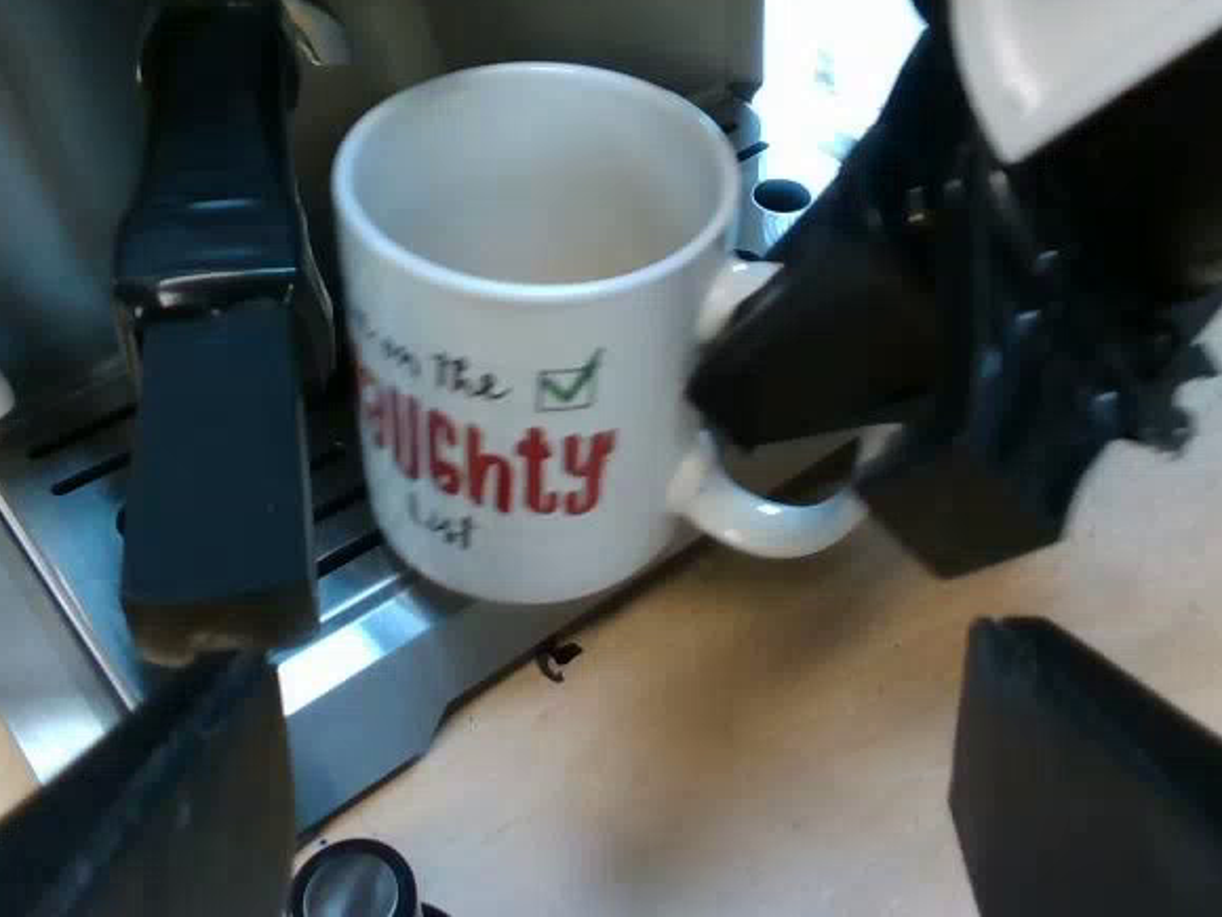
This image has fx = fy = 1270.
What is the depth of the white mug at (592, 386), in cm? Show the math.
True size ~ 11.7 cm
Edge pixels: (532, 64), (628, 575)
Apparent size = sqrt((628 - 532)**2 + (575 - 64)**2) = 520 px
Depth = focal length * true size / apparent size = 1270 * 11.7 / 520 = 28.6 cm
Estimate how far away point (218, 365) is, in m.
0.16
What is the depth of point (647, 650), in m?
0.36
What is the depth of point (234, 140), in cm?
18.8
